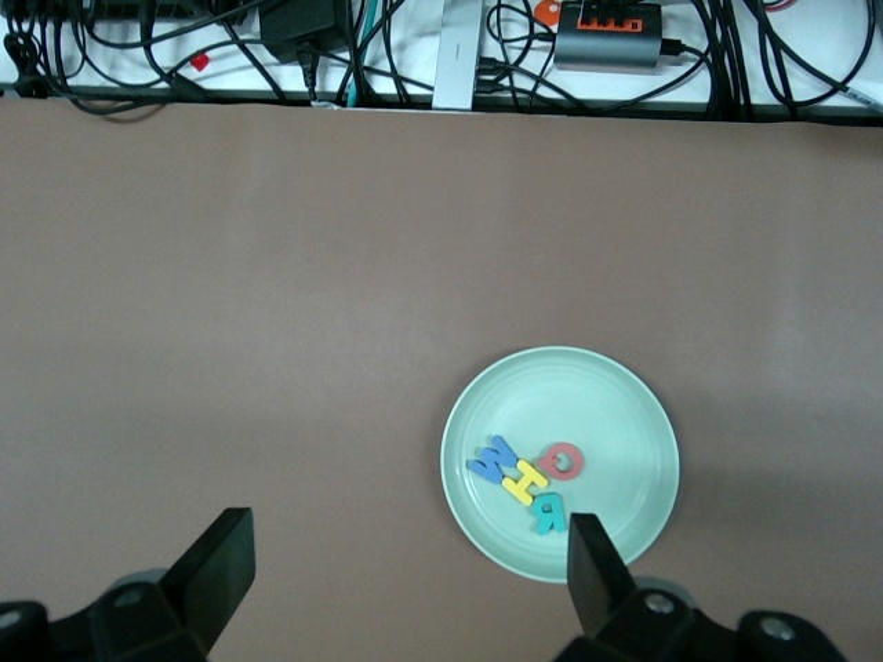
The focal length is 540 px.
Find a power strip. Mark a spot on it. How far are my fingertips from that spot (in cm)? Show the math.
Where the fingertips would meet: pixel (412, 538), depth ≈ 16.4 cm
Power strip: pixel (606, 36), depth ≈ 48.0 cm
Ahead = object depth - fingertip depth = 48.0 - 16.4 = 31.6 cm
Right of the fingertips ≈ 15.5 cm
Down from the fingertips ≈ -33.4 cm
Distance = sqrt(ahead^2 + right^2 + down^2) = sqrt(31.6^2 + 15.5^2 + (-33.4)^2) = 48.5 cm
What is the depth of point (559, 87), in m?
0.510
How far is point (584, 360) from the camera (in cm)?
46.3
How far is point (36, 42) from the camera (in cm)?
57.7
